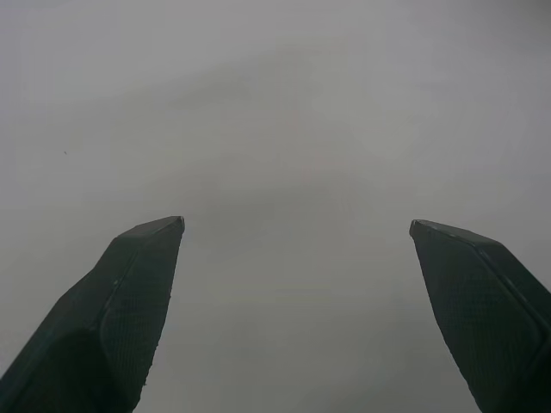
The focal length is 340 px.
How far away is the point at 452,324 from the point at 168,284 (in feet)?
0.232

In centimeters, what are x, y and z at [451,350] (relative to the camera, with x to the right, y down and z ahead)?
(4.2, 3.4, 7.9)

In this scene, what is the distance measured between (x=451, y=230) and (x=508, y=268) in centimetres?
1.8

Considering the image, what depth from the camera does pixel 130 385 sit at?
0.066 metres

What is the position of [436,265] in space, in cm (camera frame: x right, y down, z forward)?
(4.1, 1.5, 8.7)

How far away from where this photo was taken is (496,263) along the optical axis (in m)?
0.066

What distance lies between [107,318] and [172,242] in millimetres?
35

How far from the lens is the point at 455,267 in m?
0.078

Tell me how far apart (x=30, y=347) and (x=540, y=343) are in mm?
84

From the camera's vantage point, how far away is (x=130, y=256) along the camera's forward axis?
0.223 ft

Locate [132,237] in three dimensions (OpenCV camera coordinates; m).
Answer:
(-0.032, 0.007, 0.075)

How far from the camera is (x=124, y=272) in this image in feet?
0.210

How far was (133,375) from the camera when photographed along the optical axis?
0.219 feet

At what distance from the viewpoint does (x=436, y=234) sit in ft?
0.279

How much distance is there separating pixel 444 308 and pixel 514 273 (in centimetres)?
2.4

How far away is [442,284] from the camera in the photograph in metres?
0.085

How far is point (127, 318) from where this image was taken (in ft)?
0.211

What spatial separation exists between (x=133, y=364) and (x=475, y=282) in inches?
2.83
